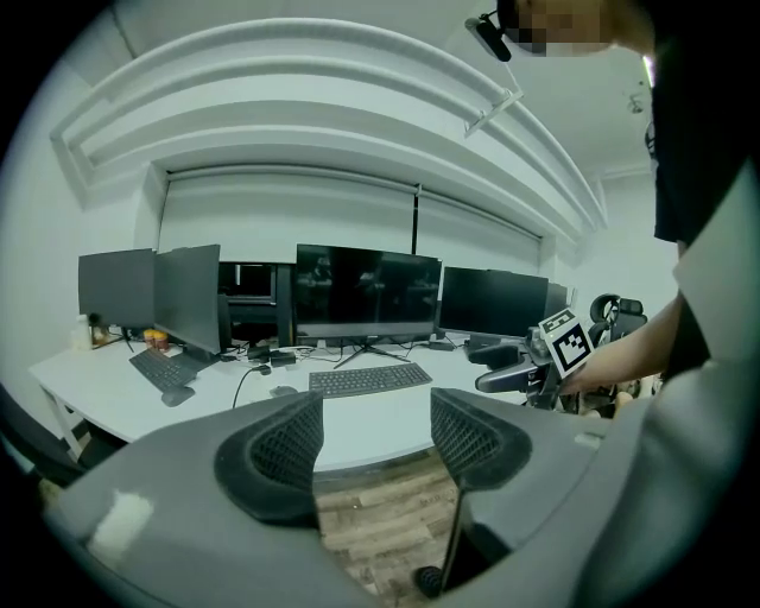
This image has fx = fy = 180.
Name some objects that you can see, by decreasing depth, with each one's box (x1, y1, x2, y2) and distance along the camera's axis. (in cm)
white window blind: [417, 194, 540, 274]; 130.9 cm
black computer monitor: [218, 262, 277, 304]; 101.0 cm
white window blind: [159, 173, 413, 264]; 89.9 cm
black computer monitor: [439, 267, 549, 337]; 78.7 cm
black computer monitor: [294, 245, 442, 338]; 67.8 cm
black keyboard: [309, 363, 432, 399]; 54.6 cm

